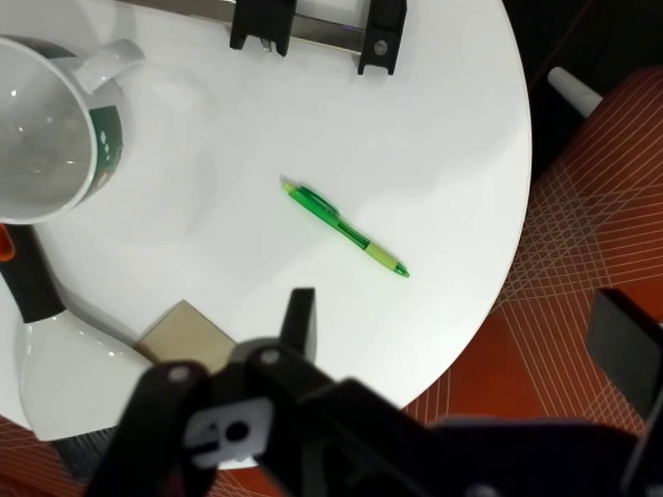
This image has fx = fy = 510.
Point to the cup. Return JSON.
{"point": [7, 132]}
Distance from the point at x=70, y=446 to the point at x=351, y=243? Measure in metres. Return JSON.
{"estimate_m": 0.338}
